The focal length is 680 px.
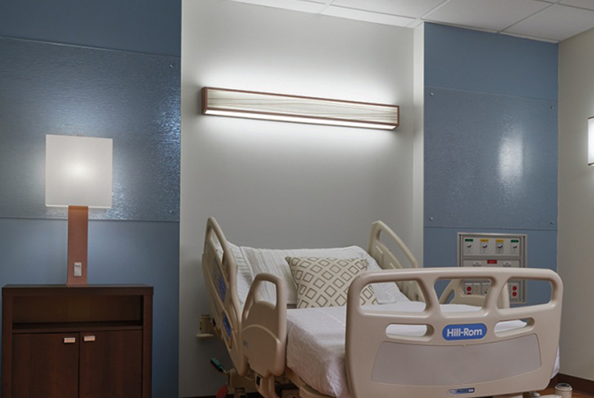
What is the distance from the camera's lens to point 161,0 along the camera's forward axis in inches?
179

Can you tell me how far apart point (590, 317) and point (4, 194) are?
13.7ft

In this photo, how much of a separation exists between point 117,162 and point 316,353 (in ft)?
7.47

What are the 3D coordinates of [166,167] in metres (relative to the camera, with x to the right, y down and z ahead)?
(-0.83, -0.20, 4.46)

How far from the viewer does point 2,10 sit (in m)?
4.24

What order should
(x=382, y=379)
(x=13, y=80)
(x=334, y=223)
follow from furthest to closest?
(x=334, y=223), (x=13, y=80), (x=382, y=379)

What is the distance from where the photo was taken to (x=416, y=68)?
530 cm

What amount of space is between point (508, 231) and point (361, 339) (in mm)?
3224

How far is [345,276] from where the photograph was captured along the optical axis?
13.8 feet

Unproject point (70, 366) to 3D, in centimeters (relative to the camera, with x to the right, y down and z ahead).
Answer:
(-121, 90, 372)

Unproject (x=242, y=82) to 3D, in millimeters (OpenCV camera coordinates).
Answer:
(-379, -820, 4872)

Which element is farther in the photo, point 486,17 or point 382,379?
point 486,17

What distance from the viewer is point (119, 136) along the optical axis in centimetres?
439

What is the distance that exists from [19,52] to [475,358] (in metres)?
3.24

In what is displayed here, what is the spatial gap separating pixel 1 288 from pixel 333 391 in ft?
8.19

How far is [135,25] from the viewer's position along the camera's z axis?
176 inches

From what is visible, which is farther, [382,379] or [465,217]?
[465,217]

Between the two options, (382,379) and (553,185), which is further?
(553,185)

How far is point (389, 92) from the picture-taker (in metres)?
5.26

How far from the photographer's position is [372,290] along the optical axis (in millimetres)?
4153

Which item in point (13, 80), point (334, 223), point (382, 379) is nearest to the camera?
point (382, 379)

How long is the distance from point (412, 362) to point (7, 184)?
280 cm

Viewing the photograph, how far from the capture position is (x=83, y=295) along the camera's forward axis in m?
3.75
